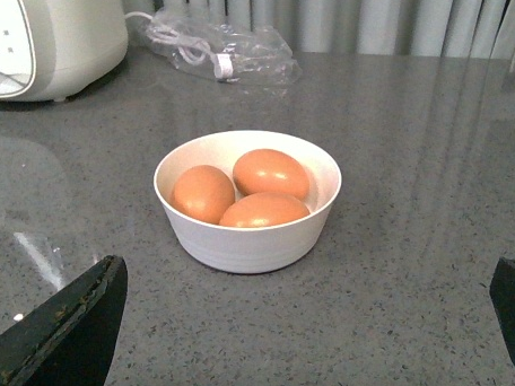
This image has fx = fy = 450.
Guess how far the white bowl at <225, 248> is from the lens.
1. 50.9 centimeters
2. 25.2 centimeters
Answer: 2
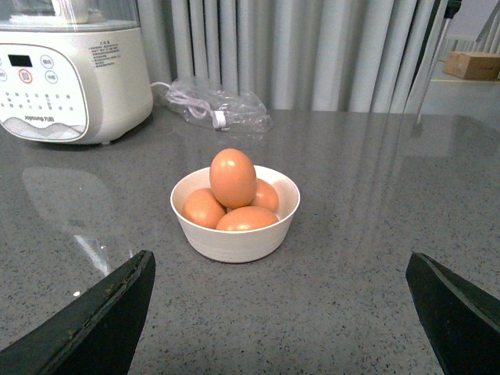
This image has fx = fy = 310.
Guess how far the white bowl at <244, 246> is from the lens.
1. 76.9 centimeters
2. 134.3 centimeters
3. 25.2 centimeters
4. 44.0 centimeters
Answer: 3
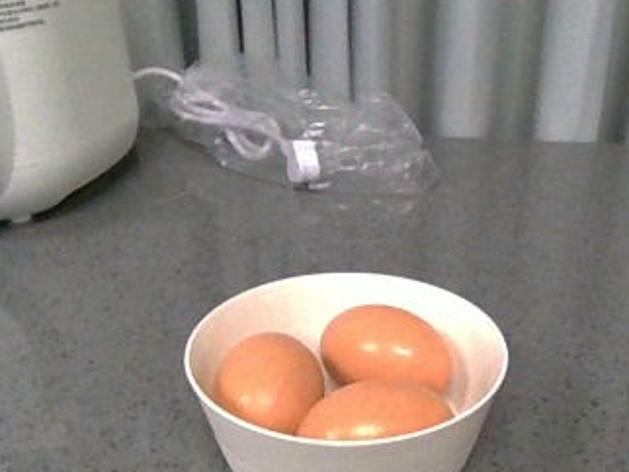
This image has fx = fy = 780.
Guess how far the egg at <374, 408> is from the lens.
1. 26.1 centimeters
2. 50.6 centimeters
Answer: 1
